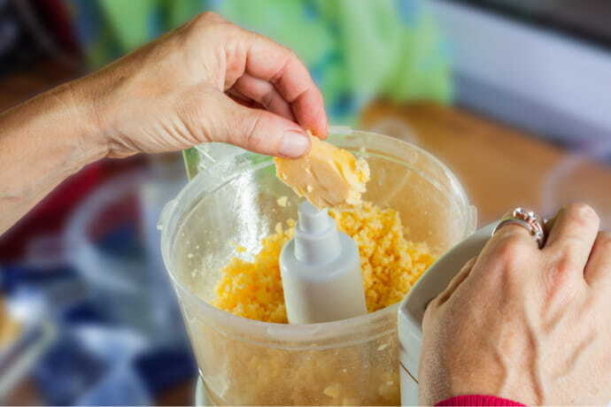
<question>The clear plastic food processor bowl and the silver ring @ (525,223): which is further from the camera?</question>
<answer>the clear plastic food processor bowl</answer>
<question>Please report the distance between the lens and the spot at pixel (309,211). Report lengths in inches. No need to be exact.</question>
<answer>24 in</answer>
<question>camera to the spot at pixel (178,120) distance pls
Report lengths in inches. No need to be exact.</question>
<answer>26 in</answer>
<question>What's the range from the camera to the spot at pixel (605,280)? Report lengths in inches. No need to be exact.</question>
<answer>22 in</answer>
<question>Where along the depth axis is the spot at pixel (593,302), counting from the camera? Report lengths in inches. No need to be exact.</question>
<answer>21 in</answer>
